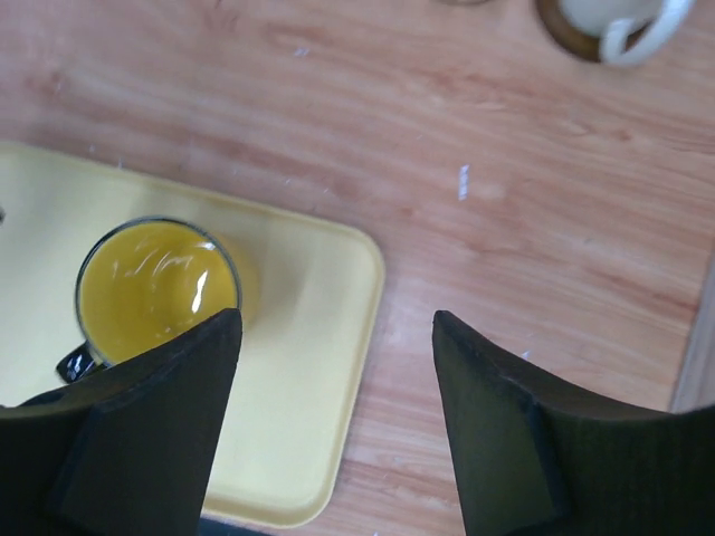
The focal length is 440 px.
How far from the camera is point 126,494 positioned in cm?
7.6

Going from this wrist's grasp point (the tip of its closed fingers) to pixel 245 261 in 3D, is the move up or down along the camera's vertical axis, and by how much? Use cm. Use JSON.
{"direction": "up", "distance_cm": 2.2}

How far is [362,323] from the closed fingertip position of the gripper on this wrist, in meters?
0.174

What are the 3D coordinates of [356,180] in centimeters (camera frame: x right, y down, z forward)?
(0.2, -6.3, 32.6)

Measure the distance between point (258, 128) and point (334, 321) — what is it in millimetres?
153

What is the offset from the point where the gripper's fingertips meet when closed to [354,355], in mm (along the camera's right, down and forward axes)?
(7, 47, 172)

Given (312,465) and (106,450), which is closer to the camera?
(106,450)

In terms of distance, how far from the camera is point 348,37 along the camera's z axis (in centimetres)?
32.6

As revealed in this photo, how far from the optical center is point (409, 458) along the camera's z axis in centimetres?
32.7

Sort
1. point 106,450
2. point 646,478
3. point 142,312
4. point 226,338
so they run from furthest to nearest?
1. point 142,312
2. point 226,338
3. point 106,450
4. point 646,478

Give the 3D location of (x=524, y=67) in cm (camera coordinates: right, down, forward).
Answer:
(13.2, -15.3, 33.4)

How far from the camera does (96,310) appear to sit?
240mm

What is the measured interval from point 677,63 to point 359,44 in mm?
254

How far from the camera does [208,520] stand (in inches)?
12.36

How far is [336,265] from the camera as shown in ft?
1.054

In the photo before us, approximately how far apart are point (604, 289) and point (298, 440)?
261mm

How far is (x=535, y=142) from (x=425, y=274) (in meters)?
0.134

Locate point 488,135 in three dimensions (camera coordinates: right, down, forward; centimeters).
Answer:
(10.3, -9.9, 33.2)

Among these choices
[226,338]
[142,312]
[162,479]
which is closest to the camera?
[162,479]

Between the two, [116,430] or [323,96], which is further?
[323,96]

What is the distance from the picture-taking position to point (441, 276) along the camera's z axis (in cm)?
32.9

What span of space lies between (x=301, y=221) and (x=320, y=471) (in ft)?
0.606

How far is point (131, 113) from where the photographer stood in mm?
316

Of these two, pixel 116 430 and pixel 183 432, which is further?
pixel 183 432

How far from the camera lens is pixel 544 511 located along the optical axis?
0.069m

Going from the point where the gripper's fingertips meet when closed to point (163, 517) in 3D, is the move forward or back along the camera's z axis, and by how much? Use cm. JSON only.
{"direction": "back", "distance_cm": 5.8}

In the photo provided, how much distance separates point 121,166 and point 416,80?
22.8 cm
